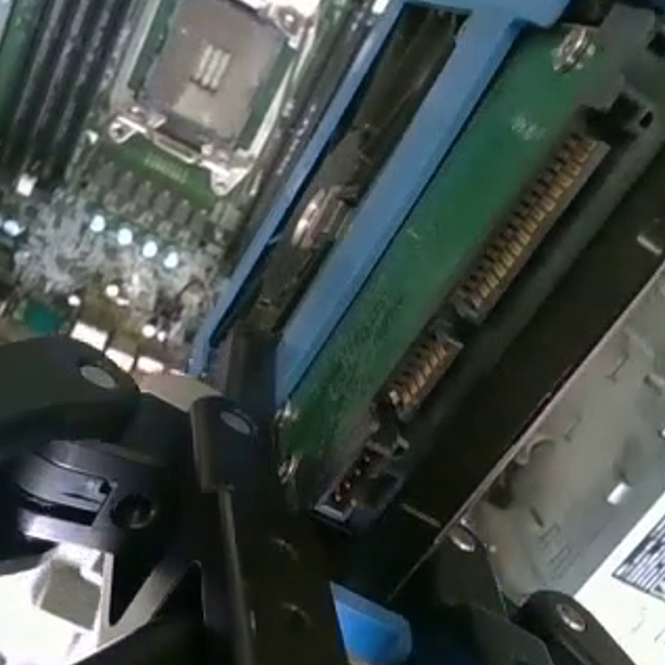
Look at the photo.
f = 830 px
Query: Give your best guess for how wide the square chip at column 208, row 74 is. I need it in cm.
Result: 5.0 cm
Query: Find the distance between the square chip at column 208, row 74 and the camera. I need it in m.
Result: 0.402 m
